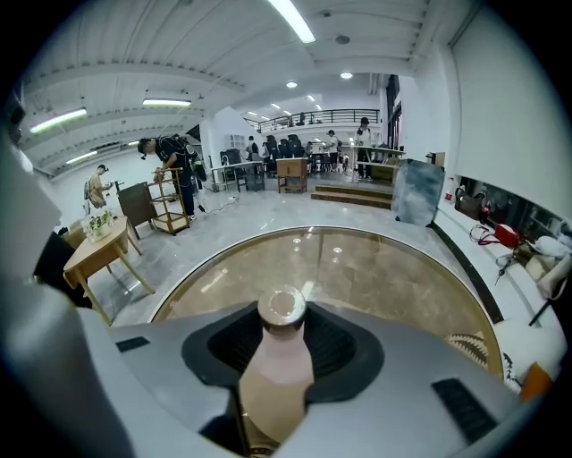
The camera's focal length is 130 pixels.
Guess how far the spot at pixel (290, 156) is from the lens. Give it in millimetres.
around 3200 millimetres
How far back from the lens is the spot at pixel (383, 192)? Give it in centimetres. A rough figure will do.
around 207 centimetres
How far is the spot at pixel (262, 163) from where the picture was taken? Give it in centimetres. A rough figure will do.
around 320 centimetres
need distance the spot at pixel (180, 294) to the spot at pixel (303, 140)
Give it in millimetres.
around 5765 millimetres
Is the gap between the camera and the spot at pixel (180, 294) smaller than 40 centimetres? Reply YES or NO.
YES
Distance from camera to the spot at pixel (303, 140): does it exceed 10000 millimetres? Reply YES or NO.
NO
